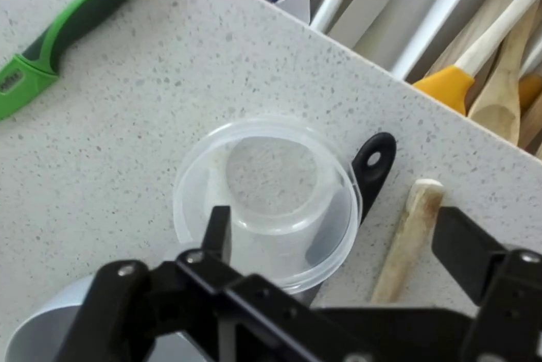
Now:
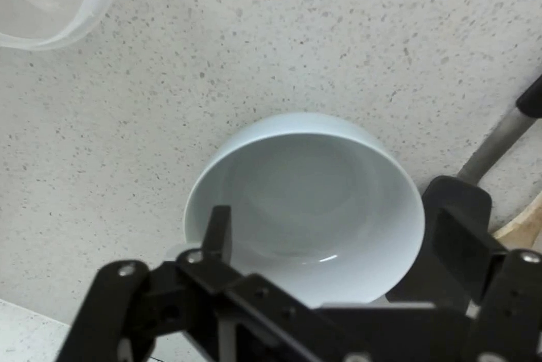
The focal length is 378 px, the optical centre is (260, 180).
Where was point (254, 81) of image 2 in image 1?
[81, 239]
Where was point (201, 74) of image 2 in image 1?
[36, 235]
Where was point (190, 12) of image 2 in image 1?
[17, 189]
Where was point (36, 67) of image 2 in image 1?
out of view
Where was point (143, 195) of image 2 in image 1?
[6, 332]
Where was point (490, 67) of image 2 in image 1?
[272, 226]
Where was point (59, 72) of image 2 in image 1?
out of view
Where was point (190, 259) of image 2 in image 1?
on the gripper
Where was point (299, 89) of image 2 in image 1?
[120, 245]
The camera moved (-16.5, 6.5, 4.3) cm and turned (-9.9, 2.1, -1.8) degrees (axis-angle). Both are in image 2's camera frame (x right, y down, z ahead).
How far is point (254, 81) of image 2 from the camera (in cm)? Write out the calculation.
Match in image 1: (81, 239)
Lens distortion: small
Without the rotation = (81, 239) rotated by (9.9, -2.1, 1.8) degrees = (65, 168)
Shift in x = 65 - 254 = -189 px
Pixels from centre = 65 - 260 = -195 px
Depth = (focal length * move right - pixels from centre * move ahead) / shift = (378 * (-16.5) - (-195) * 4.3) / (-189) = (-6237 - (-838.5)) / (-189) = -5398.5 / (-189) = 28.6 cm
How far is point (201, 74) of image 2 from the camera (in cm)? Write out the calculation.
Match in image 1: (36, 235)
Lens distortion: small
Without the rotation = (36, 235) rotated by (9.9, -2.1, 1.8) degrees = (18, 162)
Shift in x = 18 - 201 = -183 px
Pixels from centre = 18 - 260 = -242 px
Depth = (focal length * move right - pixels from centre * move ahead) / shift = (378 * (-16.5) - (-242) * 4.3) / (-183) = (-6237 - (-1040.6)) / (-183) = -5196.4 / (-183) = 28.4 cm
